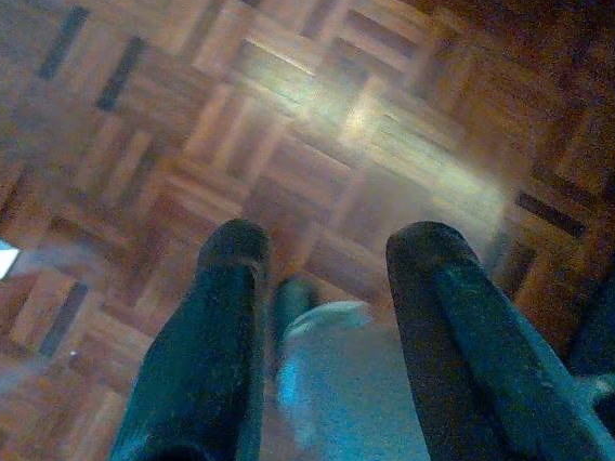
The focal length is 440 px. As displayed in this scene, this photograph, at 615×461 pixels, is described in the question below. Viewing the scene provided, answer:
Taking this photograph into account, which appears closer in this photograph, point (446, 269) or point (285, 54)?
point (446, 269)

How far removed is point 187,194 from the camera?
2.114ft

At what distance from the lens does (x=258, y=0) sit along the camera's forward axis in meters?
0.645

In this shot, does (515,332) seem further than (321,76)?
No

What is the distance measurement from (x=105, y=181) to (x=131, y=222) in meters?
0.072

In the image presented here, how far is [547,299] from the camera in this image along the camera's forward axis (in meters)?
0.678

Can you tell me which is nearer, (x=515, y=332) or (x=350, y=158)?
(x=515, y=332)

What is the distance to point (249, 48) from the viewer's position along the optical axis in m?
0.646

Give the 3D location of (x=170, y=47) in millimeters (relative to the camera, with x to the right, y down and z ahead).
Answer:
(-204, -274, 641)

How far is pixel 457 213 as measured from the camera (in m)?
0.667

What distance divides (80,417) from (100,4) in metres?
0.611

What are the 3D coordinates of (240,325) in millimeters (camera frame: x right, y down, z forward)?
(-10, 14, 63)

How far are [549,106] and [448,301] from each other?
0.729 m

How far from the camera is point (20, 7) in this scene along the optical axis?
631mm

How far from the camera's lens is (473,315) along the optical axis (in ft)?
0.214

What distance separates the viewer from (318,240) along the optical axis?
0.658 meters

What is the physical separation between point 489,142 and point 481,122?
3.3 centimetres

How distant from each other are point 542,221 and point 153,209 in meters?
0.589

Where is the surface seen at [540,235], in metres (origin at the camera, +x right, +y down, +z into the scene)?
(0.357, 0.007, 0.675)

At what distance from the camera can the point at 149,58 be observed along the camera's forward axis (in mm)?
639

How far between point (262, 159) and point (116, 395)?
16.07 inches
